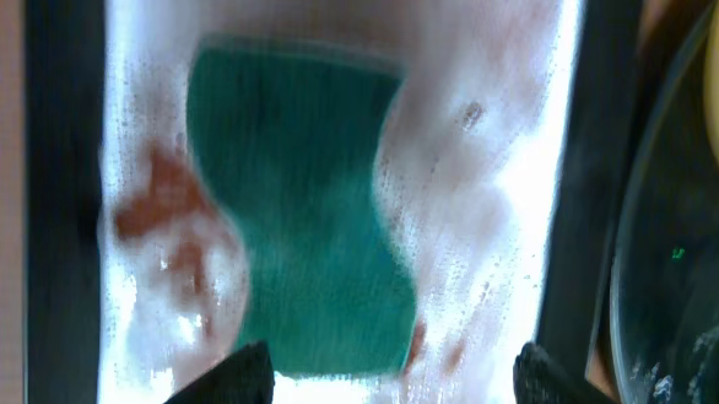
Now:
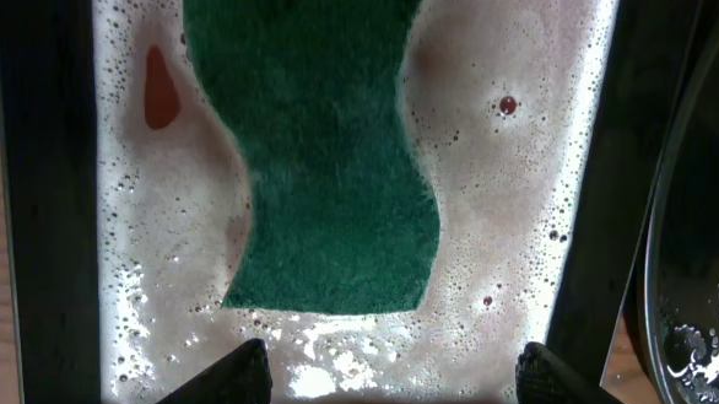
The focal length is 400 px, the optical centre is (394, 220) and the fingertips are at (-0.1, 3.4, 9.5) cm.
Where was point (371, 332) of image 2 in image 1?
[358, 396]
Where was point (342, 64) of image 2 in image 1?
[324, 156]
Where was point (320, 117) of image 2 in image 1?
[305, 202]
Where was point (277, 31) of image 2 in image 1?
[268, 129]
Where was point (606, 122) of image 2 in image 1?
[568, 187]
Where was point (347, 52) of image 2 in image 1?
[328, 146]
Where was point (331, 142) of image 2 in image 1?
[315, 225]
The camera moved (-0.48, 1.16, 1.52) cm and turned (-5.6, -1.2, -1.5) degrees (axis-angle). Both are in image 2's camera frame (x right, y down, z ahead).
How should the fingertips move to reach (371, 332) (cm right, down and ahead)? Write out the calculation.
Same point in image 1: (358, 396)
Lens distortion: small, but the parallax is too slight for a reliable depth
Depth: about 16.3 cm
Right of the camera = (x - centre x) * depth / focal length = (371 - 394) * 16.3 / 400 = -0.9 cm
Down from the camera = (y - centre y) * depth / focal length = (332 - 220) * 16.3 / 400 = 4.6 cm
Offset = (right, down, depth) - fingertips = (-0.9, 4.6, 16.3) - (-0.1, 3.4, 9.5) = (-0.8, 1.2, 6.8) cm
Between the fingers? no
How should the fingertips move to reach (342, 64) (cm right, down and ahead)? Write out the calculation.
Same point in image 1: (324, 156)
Lens distortion: small
Without the rotation = (324, 156) rotated by (5.6, 1.2, 1.5) degrees = (333, 114)
Shift in y = 114 - 64 = 50 px
Pixels from centre = 114 - 220 = -106 px
Depth = (focal length * move down - pixels from centre * move ahead) / shift = (400 * 1.16 - (-106) * 1.52) / 50 = (464 - (-161.12)) / 50 = 625.12 / 50 = 12.5 cm
Right of the camera = (x - centre x) * depth / focal length = (342 - 394) * 12.5 / 400 = -1.6 cm
Down from the camera = (y - centre y) * depth / focal length = (64 - 220) * 12.5 / 400 = -4.9 cm
Offset = (right, down, depth) - fingertips = (-1.6, -4.9, 12.5) - (-0.1, 3.4, 9.5) = (-1.5, -8.3, 3.0) cm
Between the fingers? no
